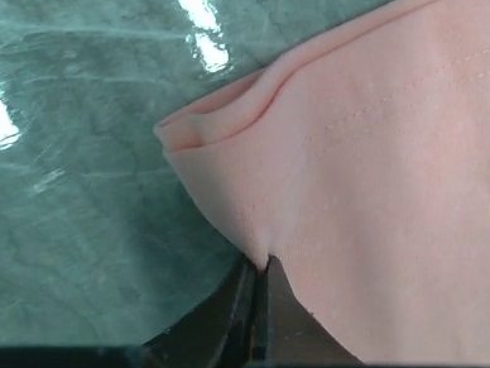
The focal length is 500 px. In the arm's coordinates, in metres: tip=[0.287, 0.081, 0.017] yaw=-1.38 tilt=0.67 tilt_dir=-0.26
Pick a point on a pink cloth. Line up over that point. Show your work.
Pink cloth: pixel (457, 167)
Going straight down, the gripper lands at: (255, 258)
Error right in the image ≈ 0.069 m
Error up in the image ≈ 0.025 m
Image right, in the arm's axes = (cos(yaw), sin(yaw)) = (cos(-1.38), sin(-1.38)) = (0.190, -0.982)
Image up, in the arm's axes = (-sin(yaw), cos(yaw)) = (0.982, 0.190)
Move = error right · image right + error up · image up = 0.069 · (0.190, -0.982) + 0.025 · (0.982, 0.190) = (0.038, -0.063) m
Goal = tip + move = (0.287, 0.081) + (0.038, -0.063) = (0.325, 0.018) m
Distance to move = √(0.038² + (-0.063)²) = 0.074 m
Lined up before moving (within 0.02 m)? 0.074 ≥ 0.02, so no
